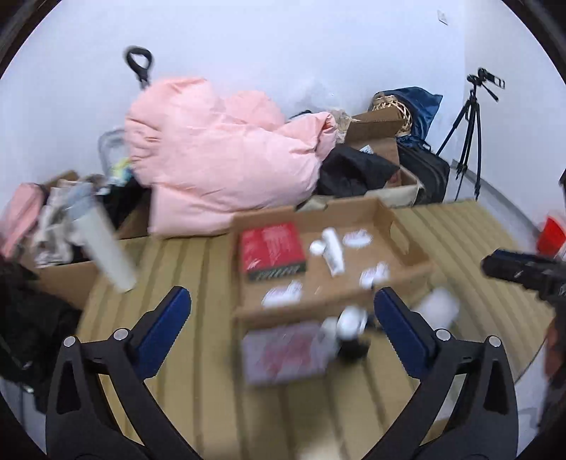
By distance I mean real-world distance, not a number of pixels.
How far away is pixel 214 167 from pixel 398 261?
377mm

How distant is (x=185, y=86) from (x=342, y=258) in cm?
52.8

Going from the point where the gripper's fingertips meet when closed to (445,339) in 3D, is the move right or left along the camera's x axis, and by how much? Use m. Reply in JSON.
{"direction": "right", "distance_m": 0.061}

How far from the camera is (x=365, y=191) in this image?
0.494 m

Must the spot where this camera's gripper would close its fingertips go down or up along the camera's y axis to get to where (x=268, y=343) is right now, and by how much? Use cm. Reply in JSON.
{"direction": "down", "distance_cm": 11.3}

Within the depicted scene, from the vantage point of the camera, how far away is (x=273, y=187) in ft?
1.320

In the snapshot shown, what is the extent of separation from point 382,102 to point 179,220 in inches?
33.76

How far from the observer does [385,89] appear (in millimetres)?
735

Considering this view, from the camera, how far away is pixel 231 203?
397 mm

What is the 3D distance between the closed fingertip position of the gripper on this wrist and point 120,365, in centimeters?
10.0

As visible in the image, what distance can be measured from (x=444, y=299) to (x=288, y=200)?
1.109ft

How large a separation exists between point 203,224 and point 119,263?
18.0cm

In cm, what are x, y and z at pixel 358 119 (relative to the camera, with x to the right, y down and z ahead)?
(31.1, -43.5, 76.0)

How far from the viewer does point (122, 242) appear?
44.0 cm

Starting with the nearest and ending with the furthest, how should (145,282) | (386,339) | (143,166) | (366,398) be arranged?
1. (366,398)
2. (386,339)
3. (145,282)
4. (143,166)

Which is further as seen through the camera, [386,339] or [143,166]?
[143,166]

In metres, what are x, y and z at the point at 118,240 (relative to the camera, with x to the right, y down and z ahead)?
(-0.418, 0.033, 0.447)

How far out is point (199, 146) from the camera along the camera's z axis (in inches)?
14.05

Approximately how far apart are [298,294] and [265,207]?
18.0 centimetres

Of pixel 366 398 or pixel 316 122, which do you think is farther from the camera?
pixel 316 122

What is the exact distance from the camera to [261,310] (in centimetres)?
23.7

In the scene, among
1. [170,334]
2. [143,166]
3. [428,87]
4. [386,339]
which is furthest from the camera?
[428,87]

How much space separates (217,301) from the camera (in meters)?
0.324

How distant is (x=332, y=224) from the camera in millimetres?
430

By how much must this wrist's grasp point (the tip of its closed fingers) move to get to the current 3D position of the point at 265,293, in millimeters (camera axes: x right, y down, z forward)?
(-25, 68, 199)

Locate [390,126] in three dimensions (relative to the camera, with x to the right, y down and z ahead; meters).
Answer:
(0.315, -0.291, 0.521)

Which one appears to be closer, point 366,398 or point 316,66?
point 366,398
